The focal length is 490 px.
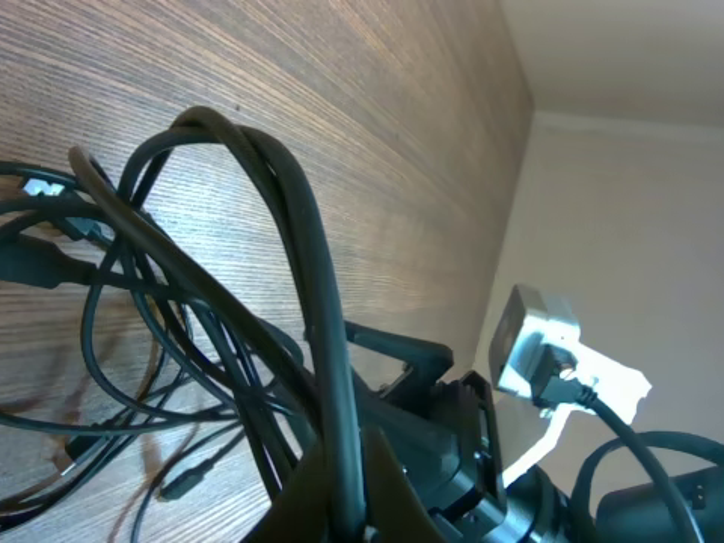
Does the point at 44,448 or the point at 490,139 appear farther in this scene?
the point at 490,139

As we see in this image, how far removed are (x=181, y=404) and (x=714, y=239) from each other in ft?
2.89

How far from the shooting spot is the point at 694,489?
194 mm

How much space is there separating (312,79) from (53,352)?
0.21 meters

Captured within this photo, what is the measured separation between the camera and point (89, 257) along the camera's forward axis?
0.20m

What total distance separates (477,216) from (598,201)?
299mm

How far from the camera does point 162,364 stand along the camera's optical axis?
249 millimetres

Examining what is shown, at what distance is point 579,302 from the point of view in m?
0.88

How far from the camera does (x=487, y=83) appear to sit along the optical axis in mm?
632

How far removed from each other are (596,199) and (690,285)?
20.9 centimetres

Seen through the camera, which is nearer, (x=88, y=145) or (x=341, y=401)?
(x=341, y=401)

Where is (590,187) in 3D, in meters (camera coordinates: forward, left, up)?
(0.890, -0.414, 0.152)

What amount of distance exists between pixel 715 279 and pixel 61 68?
3.084 feet

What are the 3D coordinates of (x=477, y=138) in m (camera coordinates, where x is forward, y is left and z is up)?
(0.641, -0.150, 0.174)

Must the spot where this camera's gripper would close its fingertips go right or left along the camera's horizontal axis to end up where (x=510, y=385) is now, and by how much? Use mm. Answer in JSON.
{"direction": "right", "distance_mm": 65}

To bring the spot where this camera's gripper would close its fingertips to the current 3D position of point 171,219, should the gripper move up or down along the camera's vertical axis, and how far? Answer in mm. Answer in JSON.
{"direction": "up", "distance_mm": 59}

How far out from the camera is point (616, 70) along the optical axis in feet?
2.35

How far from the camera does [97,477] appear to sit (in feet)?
0.75

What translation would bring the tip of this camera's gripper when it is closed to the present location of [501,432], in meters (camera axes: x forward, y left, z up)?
(0.123, -0.064, -0.038)

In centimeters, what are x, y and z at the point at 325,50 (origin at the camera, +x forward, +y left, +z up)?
(31.2, 2.4, 14.1)

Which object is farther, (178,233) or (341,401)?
(178,233)

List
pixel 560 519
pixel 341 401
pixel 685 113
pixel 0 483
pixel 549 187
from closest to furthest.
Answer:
pixel 341 401 < pixel 0 483 < pixel 560 519 < pixel 685 113 < pixel 549 187

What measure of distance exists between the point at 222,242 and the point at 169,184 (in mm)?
49

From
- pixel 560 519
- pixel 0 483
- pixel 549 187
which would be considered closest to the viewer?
pixel 0 483

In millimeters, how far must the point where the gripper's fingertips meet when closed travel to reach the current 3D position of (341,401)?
31

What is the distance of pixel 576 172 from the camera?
2.956ft

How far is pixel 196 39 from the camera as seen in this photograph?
22.4 cm
